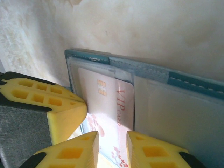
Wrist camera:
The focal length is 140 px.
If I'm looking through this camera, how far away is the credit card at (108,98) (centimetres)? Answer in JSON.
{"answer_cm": 10.2}
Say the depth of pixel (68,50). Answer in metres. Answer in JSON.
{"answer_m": 0.123}
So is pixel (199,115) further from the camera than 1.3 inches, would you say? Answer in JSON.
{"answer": true}
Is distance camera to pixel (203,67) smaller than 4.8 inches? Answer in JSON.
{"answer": true}
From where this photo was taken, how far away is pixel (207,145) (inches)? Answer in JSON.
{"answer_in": 2.5}
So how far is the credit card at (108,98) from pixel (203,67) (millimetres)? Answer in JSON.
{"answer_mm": 63}
